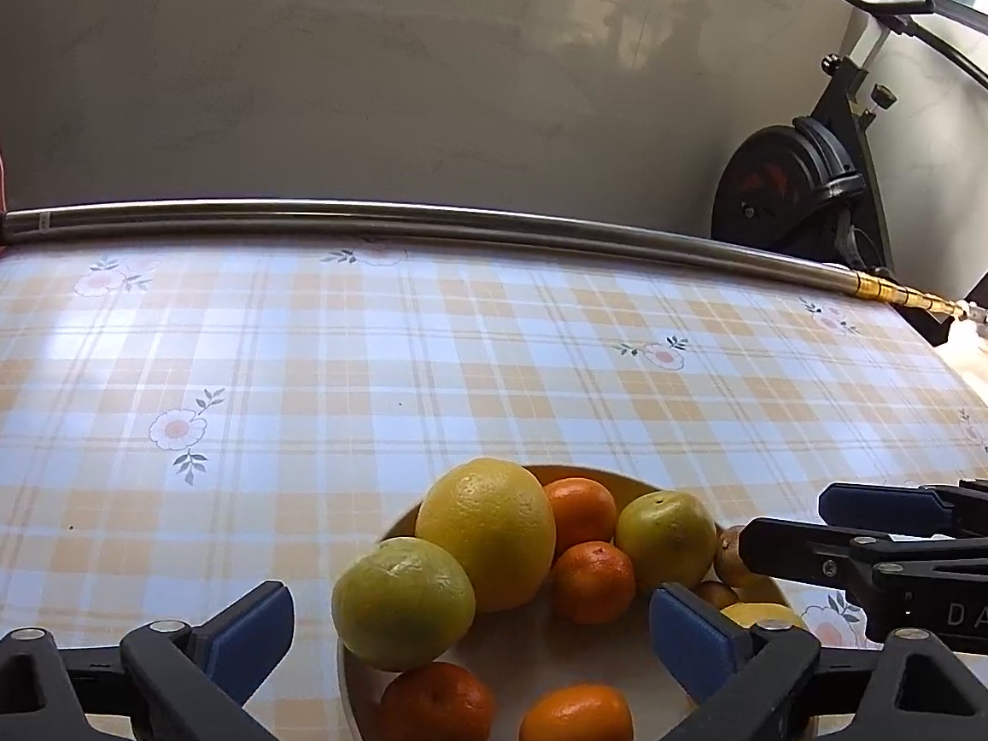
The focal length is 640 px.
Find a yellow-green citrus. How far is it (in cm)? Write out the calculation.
Position in the image: (402, 603)
Edges: (346, 647), (459, 562)
Span in pixels = √((459 - 346)² + (647 - 562)²) = 141 px
True span ≈ 4.6 cm
Depth = focal length × true span / span in pixels = 640 × 4.6 / 141 = 20.9 cm
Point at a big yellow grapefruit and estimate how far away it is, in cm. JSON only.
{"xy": [486, 534], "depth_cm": 23.0}
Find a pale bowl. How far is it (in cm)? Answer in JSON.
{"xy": [355, 697], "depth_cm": 20.3}
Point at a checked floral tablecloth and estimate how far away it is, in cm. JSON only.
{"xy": [225, 376], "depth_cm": 34.6}
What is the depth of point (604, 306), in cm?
47.5
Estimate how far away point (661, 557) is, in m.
0.254
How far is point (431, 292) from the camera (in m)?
0.447
